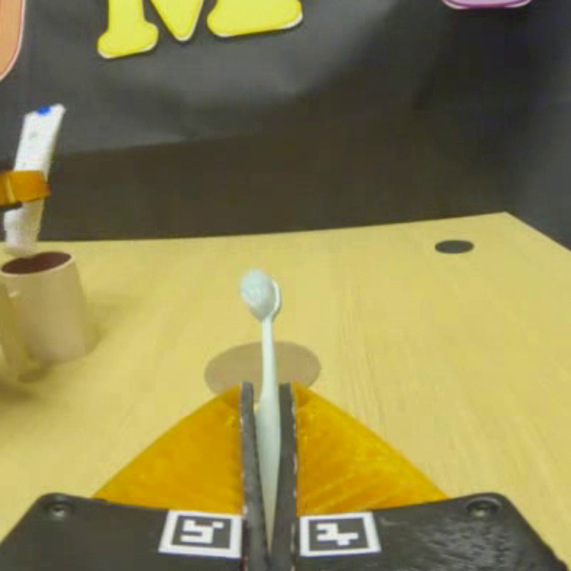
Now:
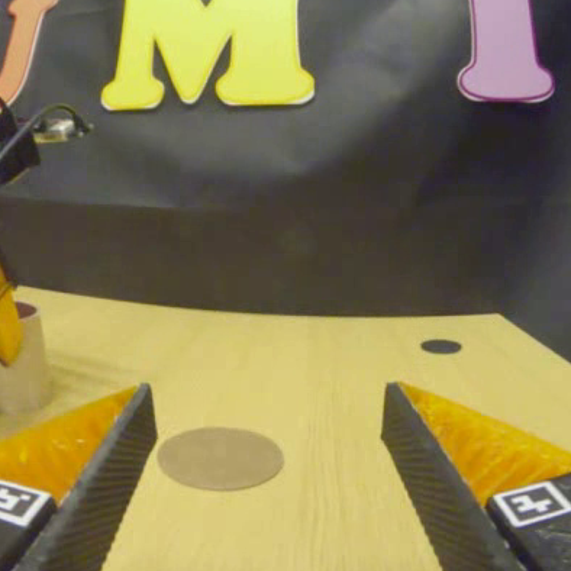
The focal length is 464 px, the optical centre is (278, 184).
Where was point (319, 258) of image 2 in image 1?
[329, 173]
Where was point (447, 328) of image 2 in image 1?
[458, 228]
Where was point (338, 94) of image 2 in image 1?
[325, 15]
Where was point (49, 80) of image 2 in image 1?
[45, 40]
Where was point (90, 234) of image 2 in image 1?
[108, 178]
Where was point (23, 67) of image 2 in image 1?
[16, 32]
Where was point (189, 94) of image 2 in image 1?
[182, 32]
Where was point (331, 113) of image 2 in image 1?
[321, 33]
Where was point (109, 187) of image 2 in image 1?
[119, 131]
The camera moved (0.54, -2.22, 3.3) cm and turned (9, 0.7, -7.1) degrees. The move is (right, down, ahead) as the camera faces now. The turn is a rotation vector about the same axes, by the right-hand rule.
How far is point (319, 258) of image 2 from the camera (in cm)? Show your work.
Same point in image 1: (329, 173)
Lens distortion: too large to triangulate
Estimated depth ≈ 69.6 cm
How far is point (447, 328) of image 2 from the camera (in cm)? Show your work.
Same point in image 1: (458, 228)
Lens distortion: too large to triangulate
Estimated depth ≈ 61.4 cm
